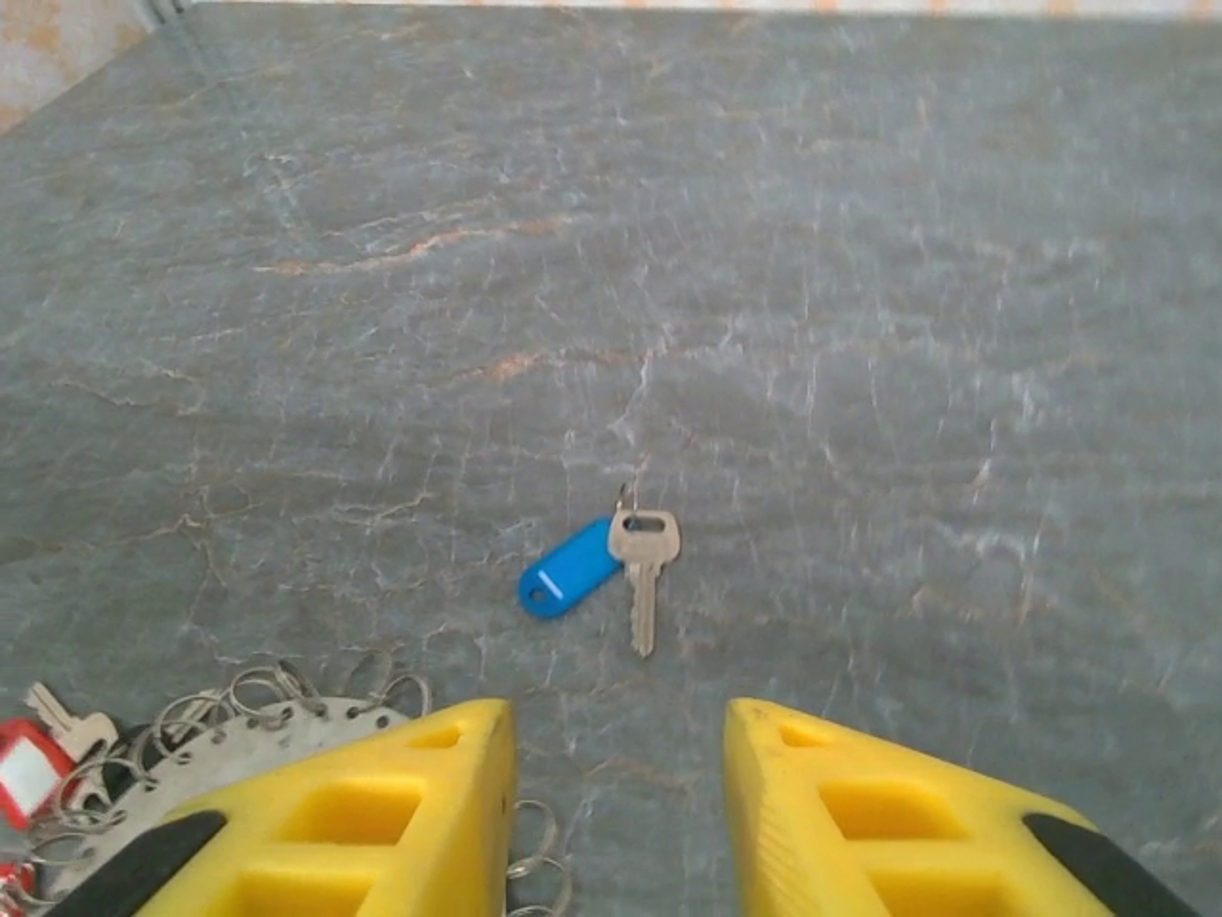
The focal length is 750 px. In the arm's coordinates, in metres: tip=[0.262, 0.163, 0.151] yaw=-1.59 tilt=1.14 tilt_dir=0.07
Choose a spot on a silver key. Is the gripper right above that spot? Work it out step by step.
Silver key: pixel (642, 539)
Where the gripper would land: (713, 897)
Error right in the image: about -0.017 m
Error up in the image: about 0.111 m
Image right, in the arm's axes = (cos(yaw), sin(yaw)) = (cos(-1.59), sin(-1.59)) = (-0.019, -1.000)
Image up, in the arm's axes = (-sin(yaw), cos(yaw)) = (1.000, -0.019)
Move = error right * image right + error up * image up = -0.017 * (-0.019, -1.000) + 0.111 * (1.000, -0.019) = (0.111, 0.015) m
Goal = tip + move = (0.262, 0.163) + (0.111, 0.015) = (0.373, 0.178) m
Distance to move = sqrt(0.111^2 + 0.015^2) = 0.112 m
Lined up (within 0.02 m)? 0.112 >= 0.02, so no
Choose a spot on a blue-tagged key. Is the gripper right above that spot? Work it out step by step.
Blue-tagged key: pixel (554, 583)
Where the gripper would land: (713, 897)
Error right in the image: about -0.048 m
Error up in the image: about 0.095 m
Image right, in the arm's axes = (cos(yaw), sin(yaw)) = (cos(-1.59), sin(-1.59)) = (-0.019, -1.000)
Image up, in the arm's axes = (-sin(yaw), cos(yaw)) = (1.000, -0.019)
Move = error right * image right + error up * image up = -0.048 * (-0.019, -1.000) + 0.095 * (1.000, -0.019) = (0.096, 0.046) m
Goal = tip + move = (0.262, 0.163) + (0.096, 0.046) = (0.358, 0.209) m
Distance to move = sqrt(0.096^2 + 0.046^2) = 0.106 m
Lined up (within 0.02 m)? 0.106 >= 0.02, so no
